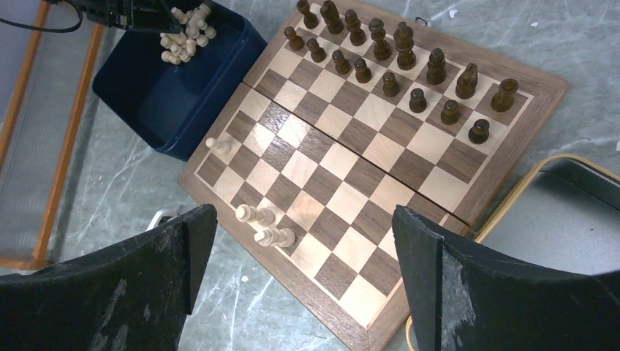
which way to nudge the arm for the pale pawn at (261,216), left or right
left
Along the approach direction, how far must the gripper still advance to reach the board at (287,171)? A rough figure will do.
13 centimeters
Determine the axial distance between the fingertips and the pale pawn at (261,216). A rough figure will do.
9 centimeters
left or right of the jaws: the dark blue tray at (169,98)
left
